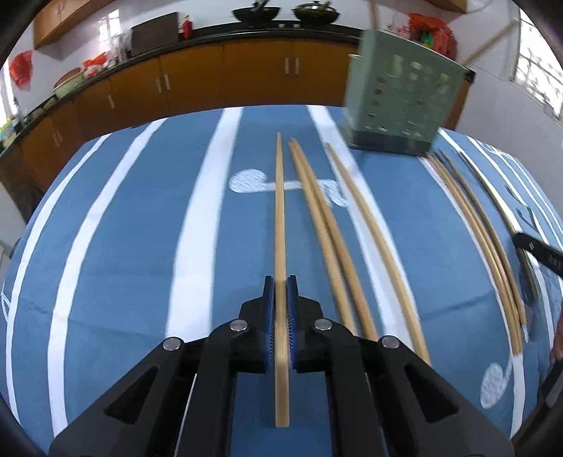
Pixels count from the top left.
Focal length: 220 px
The point at (333, 272) is how far from the camera? Use a full sentence.
In camera coordinates, the point at (333, 272) has a depth of 134 mm.

The point at (207, 202) is how far from the camera? Use a full sentence.
In camera coordinates, the point at (207, 202) has a depth of 175 mm.

The point at (332, 248) is how far from the camera? Use a full sentence.
In camera coordinates, the point at (332, 248) has a depth of 146 mm.

The point at (307, 294) is how far from the camera? Use a full sentence.
In camera coordinates, the point at (307, 294) has a depth of 128 mm.

The point at (167, 132) is how far from the camera? Use a full sentence.
In camera coordinates, the point at (167, 132) has a depth of 262 mm.

